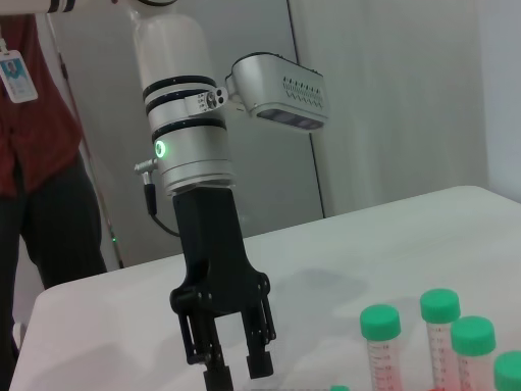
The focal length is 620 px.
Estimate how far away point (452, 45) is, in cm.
110.4
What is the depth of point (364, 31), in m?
1.45
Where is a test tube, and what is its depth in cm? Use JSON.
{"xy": [520, 384], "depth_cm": 25.4}
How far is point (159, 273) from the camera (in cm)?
72.8
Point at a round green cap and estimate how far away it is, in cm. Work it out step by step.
Pixel: (379, 320)
Opposite edges: (360, 322), (399, 322)
Size in pixels = 399 - 360 = 39 px
Physical size ≈ 2.0 cm
Depth = focal length × physical size / size in pixels = 620 × 2.0 / 39 = 31.8 cm
